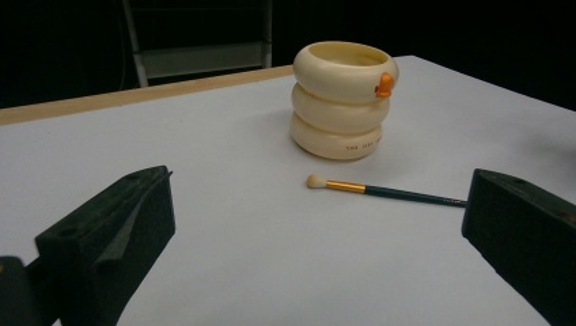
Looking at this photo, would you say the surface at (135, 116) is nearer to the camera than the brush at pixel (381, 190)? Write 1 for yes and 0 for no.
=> 0
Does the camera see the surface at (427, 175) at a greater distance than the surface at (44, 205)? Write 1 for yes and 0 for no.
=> 1
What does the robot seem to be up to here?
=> It seems to be getting ready to pick up the brush, perhaps to put it in the cream holder.
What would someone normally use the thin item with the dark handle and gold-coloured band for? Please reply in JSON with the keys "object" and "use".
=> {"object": "brush", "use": "applying makeup or paint"}
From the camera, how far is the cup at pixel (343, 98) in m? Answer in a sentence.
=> The camera sees the cup at pixel (343, 98) at a depth of 0.265 m.
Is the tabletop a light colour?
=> Yes, it's whitish.
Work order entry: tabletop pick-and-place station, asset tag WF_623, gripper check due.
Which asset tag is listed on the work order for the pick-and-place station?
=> The asset tag listed is WF_623.
